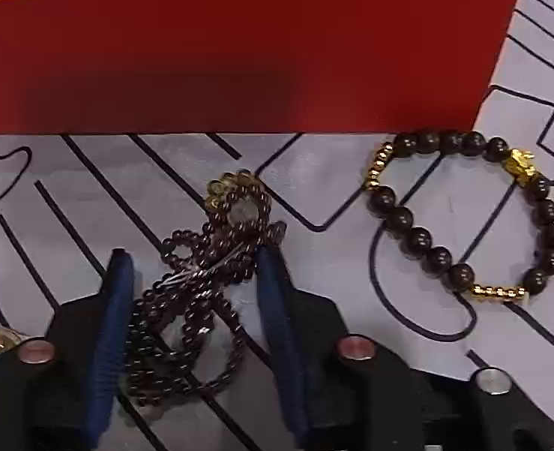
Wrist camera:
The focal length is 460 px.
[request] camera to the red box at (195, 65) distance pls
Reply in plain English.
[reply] The estimated depth of the red box at (195, 65) from the camera is 12.1 cm.
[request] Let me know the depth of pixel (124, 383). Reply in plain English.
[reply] Pixel (124, 383) sits 11.9 cm from the camera.
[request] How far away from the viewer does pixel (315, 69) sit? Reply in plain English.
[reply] The camera sees pixel (315, 69) at a depth of 12.1 cm.
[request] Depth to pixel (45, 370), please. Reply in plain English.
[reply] Pixel (45, 370) has a depth from the camera of 7.1 cm.
